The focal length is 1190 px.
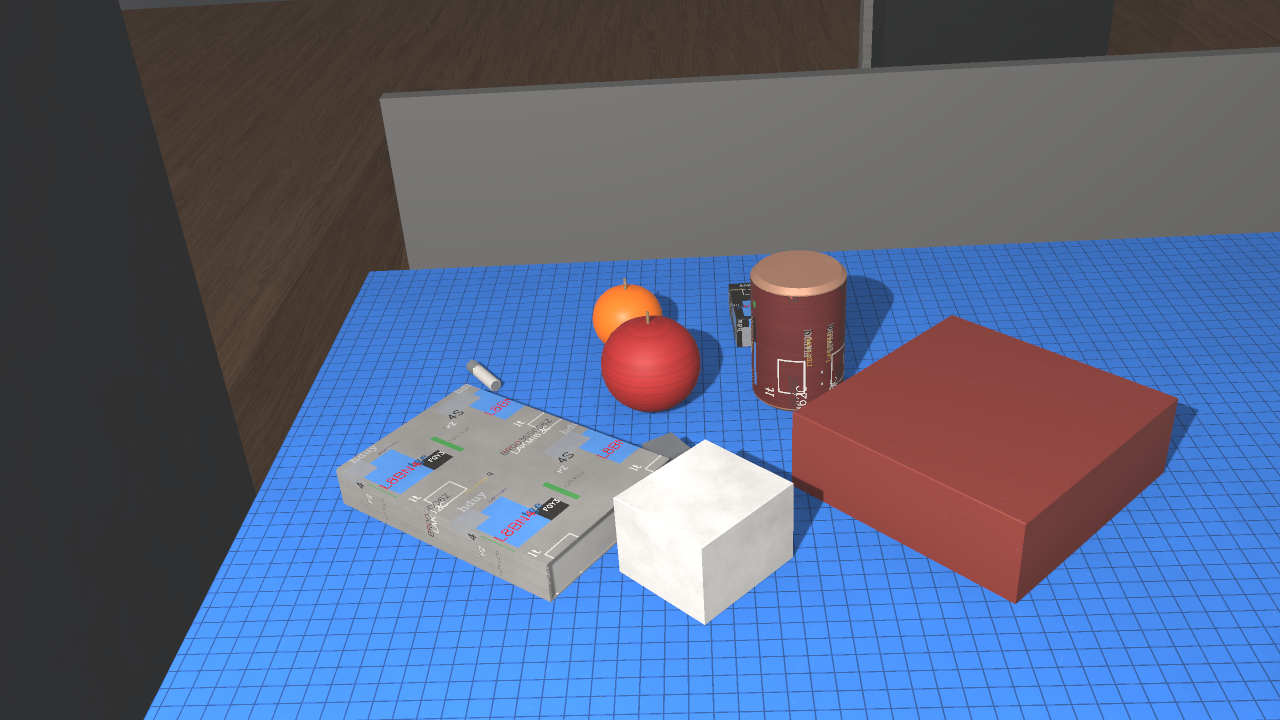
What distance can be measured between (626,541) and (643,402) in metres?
0.179

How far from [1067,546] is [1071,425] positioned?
0.082 metres

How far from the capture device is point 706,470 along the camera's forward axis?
781mm

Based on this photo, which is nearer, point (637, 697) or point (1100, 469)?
point (637, 697)

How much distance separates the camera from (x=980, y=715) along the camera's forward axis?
670 mm

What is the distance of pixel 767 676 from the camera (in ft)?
2.314

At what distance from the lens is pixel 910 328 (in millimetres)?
1051

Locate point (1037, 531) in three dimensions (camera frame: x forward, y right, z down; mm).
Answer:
(728, 242, 104)

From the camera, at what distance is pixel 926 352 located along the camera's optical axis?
89.0 centimetres

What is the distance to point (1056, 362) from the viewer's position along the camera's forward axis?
0.867m

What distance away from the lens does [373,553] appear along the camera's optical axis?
2.714 ft

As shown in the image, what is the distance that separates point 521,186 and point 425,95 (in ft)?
0.482

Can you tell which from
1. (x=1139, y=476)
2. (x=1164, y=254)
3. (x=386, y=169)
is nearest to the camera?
(x=1139, y=476)

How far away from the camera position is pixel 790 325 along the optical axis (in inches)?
35.61

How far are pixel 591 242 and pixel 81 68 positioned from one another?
1.905 ft

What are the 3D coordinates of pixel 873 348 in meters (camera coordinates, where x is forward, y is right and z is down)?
(1.025, 0.200, -0.010)

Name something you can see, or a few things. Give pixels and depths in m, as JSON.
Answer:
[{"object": "book", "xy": [499, 487], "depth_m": 0.832}, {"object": "box", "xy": [704, 529], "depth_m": 0.729}]

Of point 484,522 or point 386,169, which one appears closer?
point 484,522
